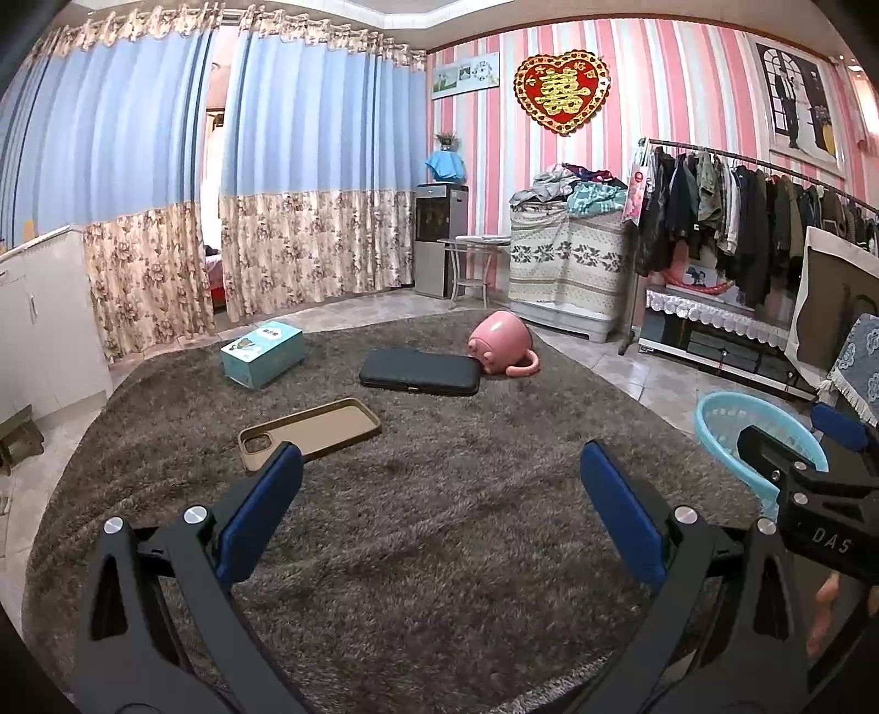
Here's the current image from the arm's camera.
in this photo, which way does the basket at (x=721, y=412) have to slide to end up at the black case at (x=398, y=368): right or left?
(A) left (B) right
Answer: A
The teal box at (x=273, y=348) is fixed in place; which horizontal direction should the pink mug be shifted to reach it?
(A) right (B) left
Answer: B
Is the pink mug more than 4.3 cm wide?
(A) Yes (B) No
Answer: A
